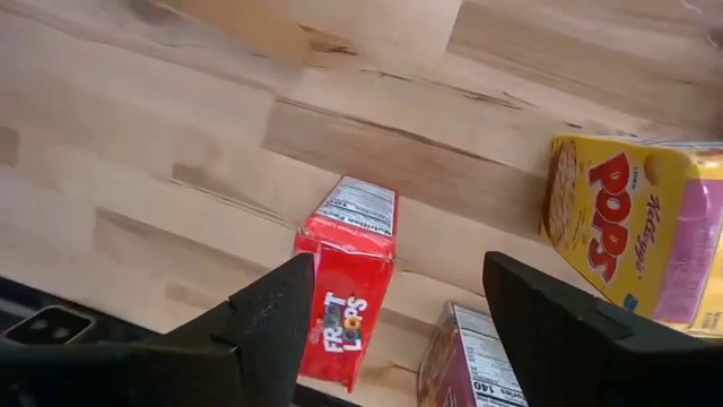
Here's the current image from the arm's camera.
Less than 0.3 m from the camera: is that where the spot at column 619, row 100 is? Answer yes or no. yes
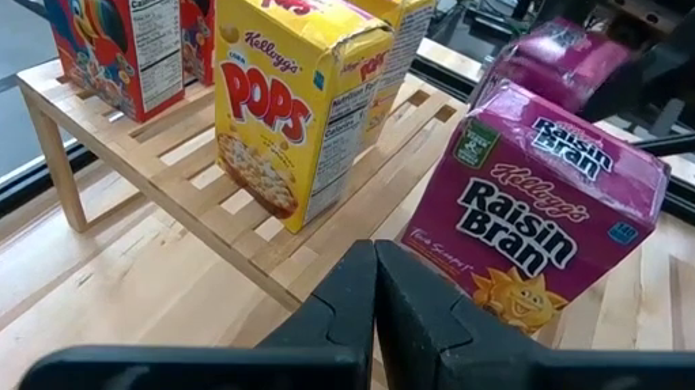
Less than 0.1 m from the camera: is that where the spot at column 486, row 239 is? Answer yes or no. no
